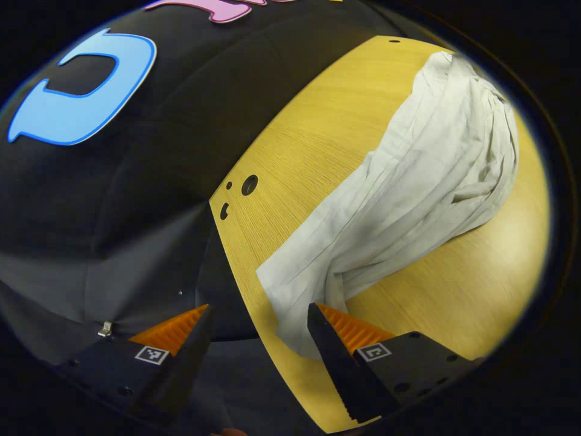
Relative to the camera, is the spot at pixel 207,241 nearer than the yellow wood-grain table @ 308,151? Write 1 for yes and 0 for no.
0

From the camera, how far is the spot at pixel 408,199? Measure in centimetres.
roughly 18.8 centimetres

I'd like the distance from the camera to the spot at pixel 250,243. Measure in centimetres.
roughly 35.7 centimetres

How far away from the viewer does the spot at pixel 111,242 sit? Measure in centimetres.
roughly 34.3 centimetres

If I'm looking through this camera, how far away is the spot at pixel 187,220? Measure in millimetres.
roughly 528 millimetres

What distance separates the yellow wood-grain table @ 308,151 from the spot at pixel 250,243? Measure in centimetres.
roughly 23.2 centimetres

